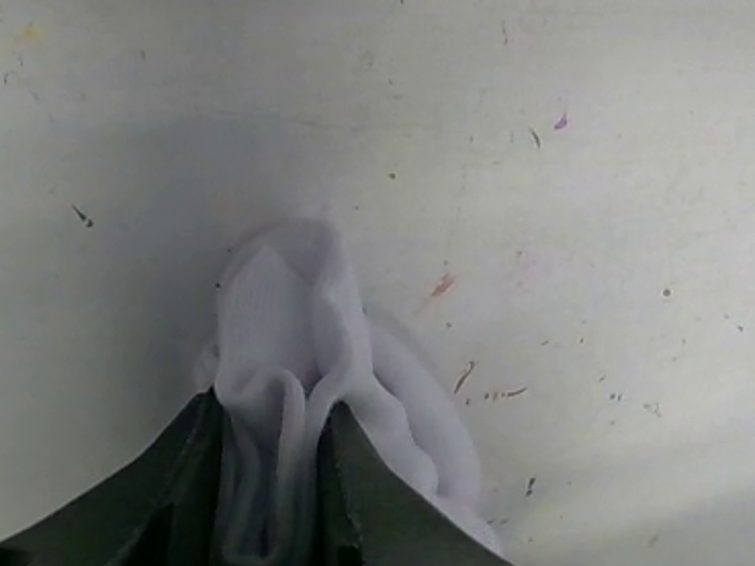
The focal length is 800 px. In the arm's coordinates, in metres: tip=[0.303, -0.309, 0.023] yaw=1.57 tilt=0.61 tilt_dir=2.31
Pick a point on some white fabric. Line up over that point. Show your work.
White fabric: pixel (299, 305)
Where the gripper would land: (274, 414)
Offset right in the picture ≈ 0.010 m
Offset up in the picture ≈ 0.017 m
Picture right, in the arm's axes = (cos(yaw), sin(yaw)) = (cos(1.57), sin(1.57)) = (0.001, 1.000)
Picture up, in the arm's axes = (-sin(yaw), cos(yaw)) = (-1.000, 0.001)
Move = offset right · picture right + offset up · picture up = 0.010 · (0.001, 1.000) + 0.017 · (-1.000, 0.001) = (-0.017, 0.010) m
Goal = tip + move = (0.303, -0.309) + (-0.017, 0.010) = (0.286, -0.299) m
Distance to move = √((-0.017)² + 0.010²) = 0.01972 m
Lined up before moving (within 0.02 m)? 0.01972 < 0.02, so yes
